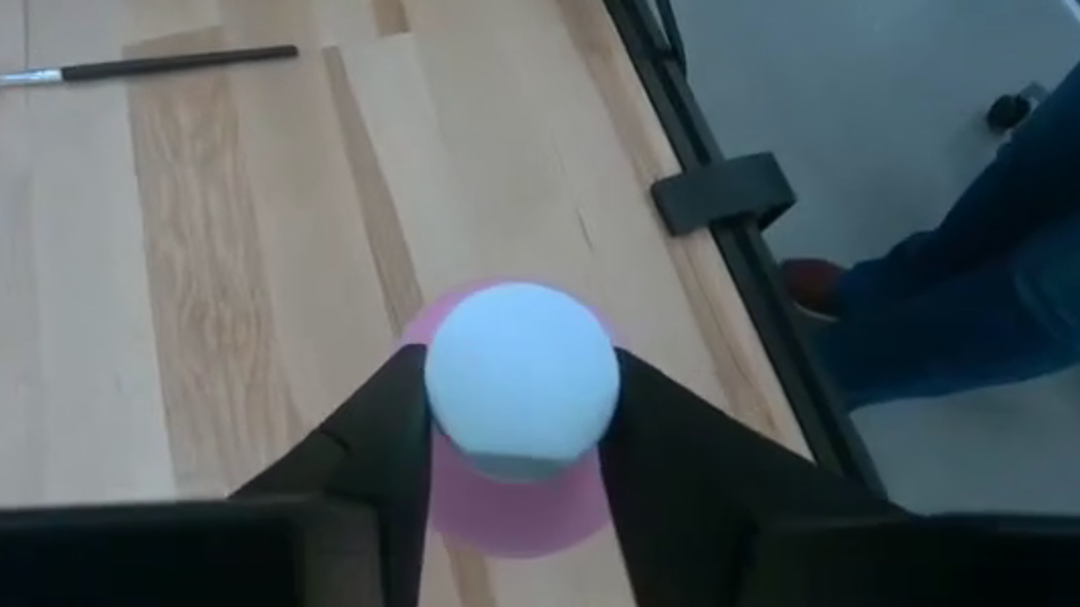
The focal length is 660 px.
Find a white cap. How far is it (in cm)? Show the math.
Location: (522, 369)
Edge pixels: (458, 303), (586, 450)
Apparent span = √((586 - 458)² + (450 - 303)²) = 195 px
Actual span ≈ 2.7 cm
Distance from the camera = focal length × actual span / apparent span = 660 × 2.7 / 195 = 9.1 cm
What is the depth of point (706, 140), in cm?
30.3
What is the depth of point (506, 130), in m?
0.300
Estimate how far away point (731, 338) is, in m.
0.268
